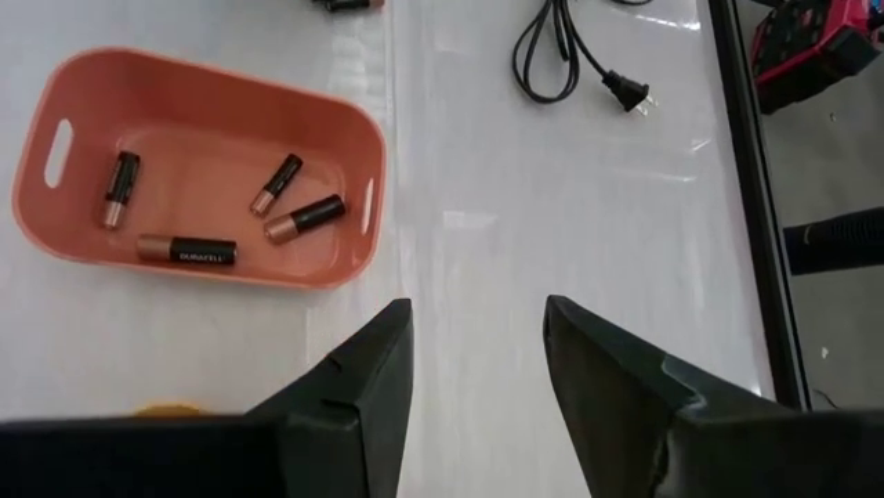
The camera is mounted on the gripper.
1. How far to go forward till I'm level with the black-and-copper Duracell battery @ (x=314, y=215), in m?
Around 0.162 metres to go.
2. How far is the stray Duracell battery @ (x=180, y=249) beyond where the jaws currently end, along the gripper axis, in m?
Around 0.128 metres to go.
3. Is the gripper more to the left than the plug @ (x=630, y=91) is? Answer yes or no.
yes
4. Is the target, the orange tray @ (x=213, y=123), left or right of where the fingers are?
I'm going with left.
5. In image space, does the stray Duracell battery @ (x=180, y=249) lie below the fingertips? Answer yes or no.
No.
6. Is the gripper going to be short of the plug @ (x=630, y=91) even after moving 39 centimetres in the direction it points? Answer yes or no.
no
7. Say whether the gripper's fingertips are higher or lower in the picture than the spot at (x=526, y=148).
The gripper's fingertips are lower in the picture.
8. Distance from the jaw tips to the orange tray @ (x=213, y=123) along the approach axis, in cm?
About 17.1 centimetres, forward only.
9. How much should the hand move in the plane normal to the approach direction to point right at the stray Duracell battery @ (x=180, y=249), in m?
It's 0.149 metres left and 0.029 metres down.
